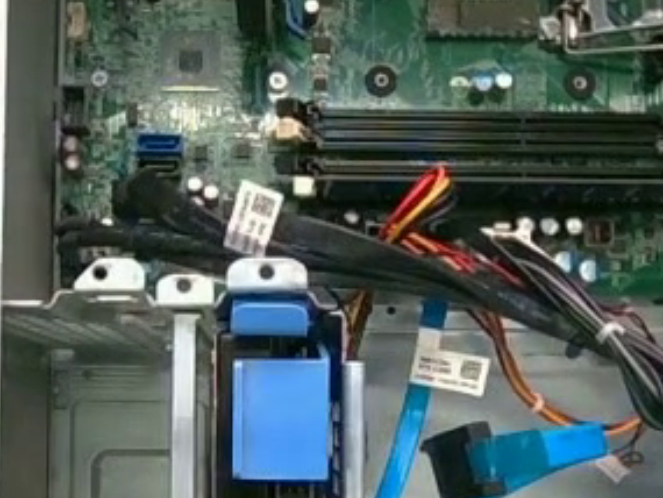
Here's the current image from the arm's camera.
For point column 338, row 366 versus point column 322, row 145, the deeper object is point column 322, row 145.
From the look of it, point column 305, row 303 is 8.0 inches from the camera.
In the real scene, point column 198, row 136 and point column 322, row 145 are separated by 1.8 inches, point to point.
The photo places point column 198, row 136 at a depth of 13.8 inches.
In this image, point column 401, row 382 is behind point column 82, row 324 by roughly 4.2 inches.
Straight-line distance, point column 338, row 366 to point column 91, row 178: 6.7 inches.
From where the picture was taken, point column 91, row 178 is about 13.5 inches away.
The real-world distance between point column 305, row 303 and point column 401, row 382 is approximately 6.3 inches.
